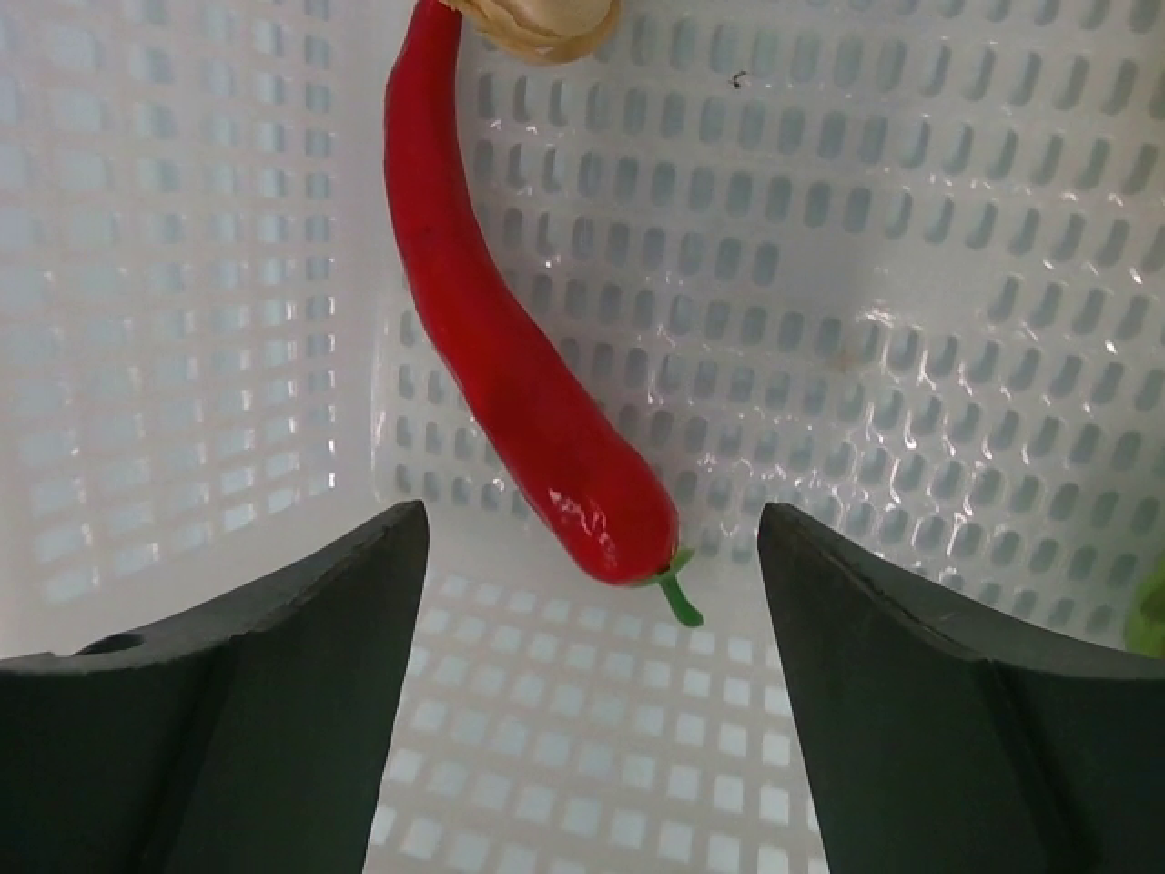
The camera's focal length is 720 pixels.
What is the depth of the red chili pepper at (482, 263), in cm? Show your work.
Physical size ~ 14.1 cm
Endpoints: (395, 65), (623, 585)
Size in pixels = sqrt((623 - 395)**2 + (585 - 65)**2) = 568 px
Distance = focal length * physical size / size in pixels = 720 * 14.1 / 568 = 17.9 cm
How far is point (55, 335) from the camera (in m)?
0.14
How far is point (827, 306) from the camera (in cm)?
18.8
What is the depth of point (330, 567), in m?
0.10
